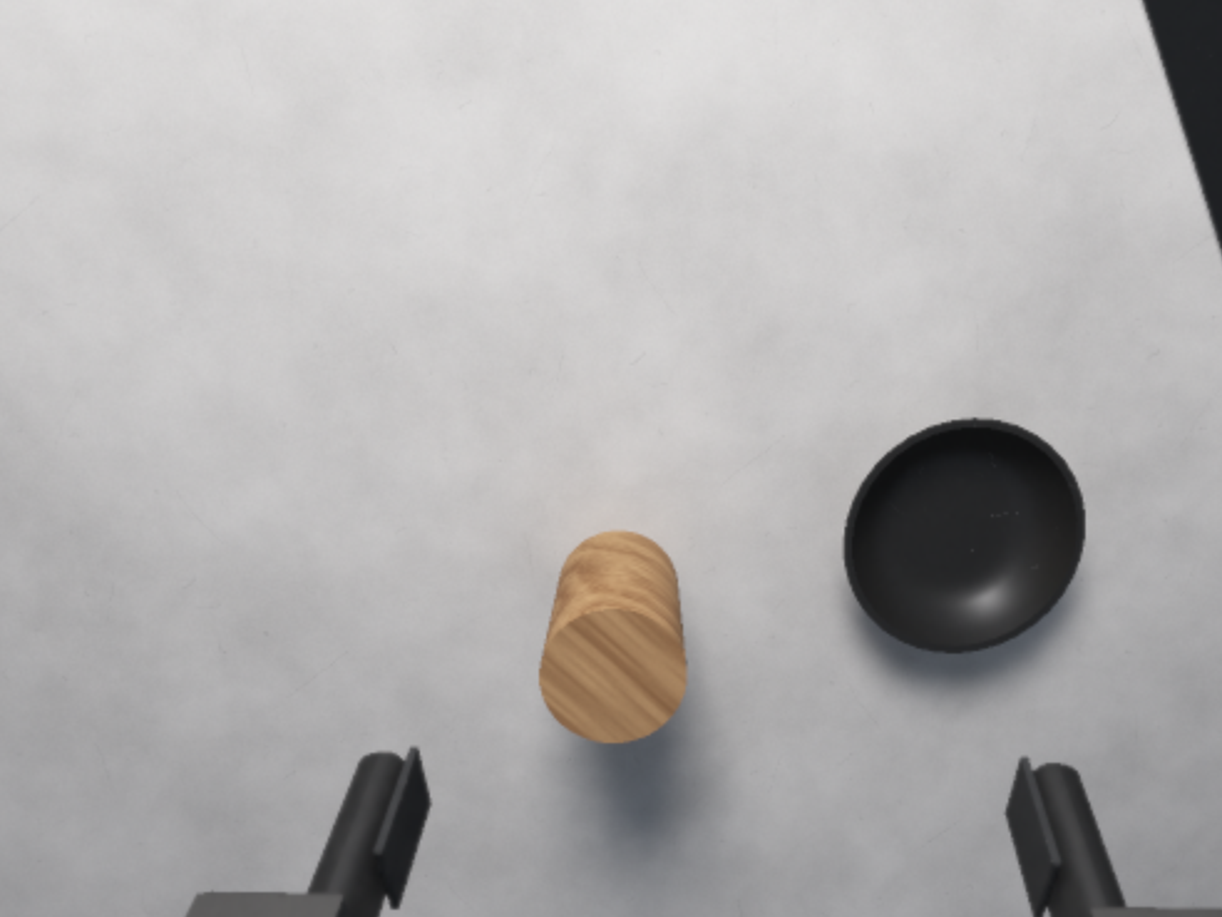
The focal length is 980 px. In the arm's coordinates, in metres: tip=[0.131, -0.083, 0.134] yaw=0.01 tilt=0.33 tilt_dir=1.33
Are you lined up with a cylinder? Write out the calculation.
Cylinder: pixel (614, 639)
Spot straight below the gripper: (673, 453)
Gap right in the picture ≈ -0.019 m
Gap up in the picture ≈ -0.038 m
Picture right, in the arm's axes = (cos(yaw), sin(yaw)) = (cos(0.01), sin(0.01)) = (1.000, 0.010)
Picture up, in the arm's axes = (-sin(yaw), cos(yaw)) = (-0.010, 1.000)
Move = gap right × picture right + gap up × picture up = -0.019 × (1.000, 0.010) + (-0.038) × (-0.010, 1.000) = (-0.019, -0.038) m
Target = tip + move = (0.131, -0.083) + (-0.019, -0.038) = (0.112, -0.121) m
Distance to move = √((-0.019)² + (-0.038)²) = 0.042 m
Lined up (within 0.02 m)? 0.042 ≥ 0.02, so no
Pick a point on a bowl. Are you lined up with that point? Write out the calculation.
Bowl: pixel (964, 535)
Spot straight below the gripper: (673, 453)
Gap right in the picture ≈ 0.104 m
Gap up in the picture ≈ -0.030 m
Picture right, in the arm's axes = (cos(yaw), sin(yaw)) = (cos(0.01), sin(0.01)) = (1.000, 0.010)
Picture up, in the arm's axes = (-sin(yaw), cos(yaw)) = (-0.010, 1.000)
Move = gap right × picture right + gap up × picture up = 0.104 × (1.000, 0.010) + (-0.030) × (-0.010, 1.000) = (0.104, -0.029) m
Target = tip + move = (0.131, -0.083) + (0.104, -0.029) = (0.235, -0.112) m
Distance to move = √(0.104² + (-0.029)²) = 0.108 m
Lined up (within 0.02 m)? 0.108 ≥ 0.02, so no
